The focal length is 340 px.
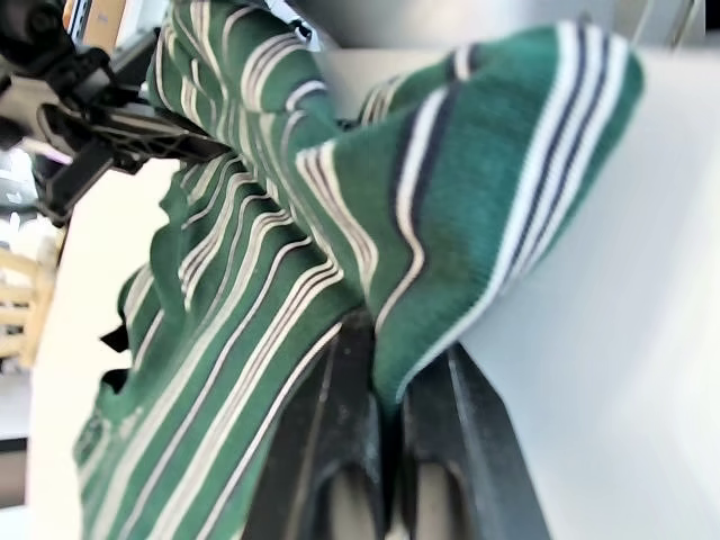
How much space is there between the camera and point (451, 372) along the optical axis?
62 mm

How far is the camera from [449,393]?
60mm

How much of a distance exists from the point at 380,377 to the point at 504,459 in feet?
0.079

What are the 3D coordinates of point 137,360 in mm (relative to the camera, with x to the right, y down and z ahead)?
(-145, 45, 209)

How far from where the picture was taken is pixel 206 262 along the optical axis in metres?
0.177

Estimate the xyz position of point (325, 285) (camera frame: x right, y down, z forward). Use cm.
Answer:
(-1.5, -0.1, 10.8)

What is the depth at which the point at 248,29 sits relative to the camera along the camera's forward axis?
0.121m

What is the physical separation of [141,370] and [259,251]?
0.134 m

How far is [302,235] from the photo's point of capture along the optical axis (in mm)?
122

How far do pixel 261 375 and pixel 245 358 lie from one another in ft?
0.043

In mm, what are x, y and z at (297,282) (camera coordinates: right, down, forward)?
(-26, -2, 115)

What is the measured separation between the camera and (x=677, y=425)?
6.7 centimetres

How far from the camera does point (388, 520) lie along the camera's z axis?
60mm

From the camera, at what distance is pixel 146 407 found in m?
0.182

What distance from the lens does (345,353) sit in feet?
0.211
